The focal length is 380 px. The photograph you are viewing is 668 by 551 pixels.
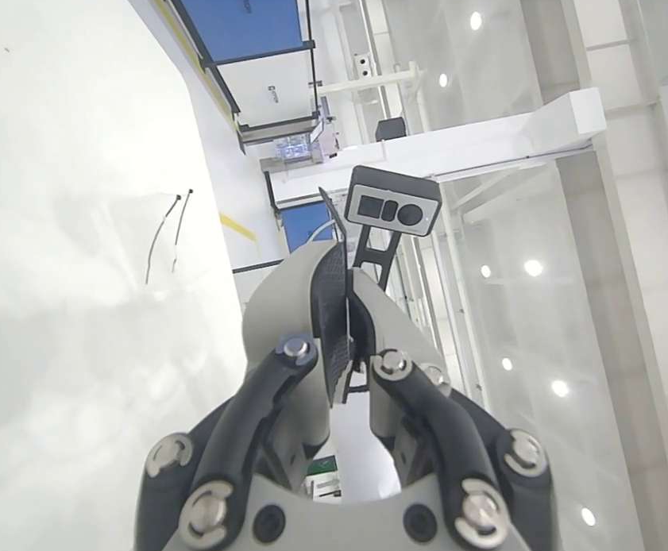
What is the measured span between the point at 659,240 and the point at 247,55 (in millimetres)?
4030

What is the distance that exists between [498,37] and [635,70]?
1.533 m

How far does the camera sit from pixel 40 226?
25.3cm

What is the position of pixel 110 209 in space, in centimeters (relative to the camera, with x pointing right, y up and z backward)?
(-21.2, 6.3, -34.4)

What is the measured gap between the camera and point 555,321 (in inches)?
166.71

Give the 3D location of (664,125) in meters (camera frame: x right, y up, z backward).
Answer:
(3.089, 1.414, -3.165)

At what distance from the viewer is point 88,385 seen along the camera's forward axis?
0.265 m

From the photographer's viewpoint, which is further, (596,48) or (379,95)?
(379,95)

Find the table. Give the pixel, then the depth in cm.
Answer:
(1,145), 23.4 cm

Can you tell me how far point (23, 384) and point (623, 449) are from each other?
194.54 inches

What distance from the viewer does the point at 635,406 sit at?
3546 millimetres

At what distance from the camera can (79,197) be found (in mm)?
303

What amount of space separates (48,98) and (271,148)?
4.422 metres

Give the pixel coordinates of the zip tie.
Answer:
(347, 336)

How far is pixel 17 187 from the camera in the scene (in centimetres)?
24.1

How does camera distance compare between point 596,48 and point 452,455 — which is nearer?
point 452,455

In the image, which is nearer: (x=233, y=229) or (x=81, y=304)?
(x=81, y=304)

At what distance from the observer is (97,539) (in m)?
0.241

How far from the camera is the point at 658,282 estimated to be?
3142 mm
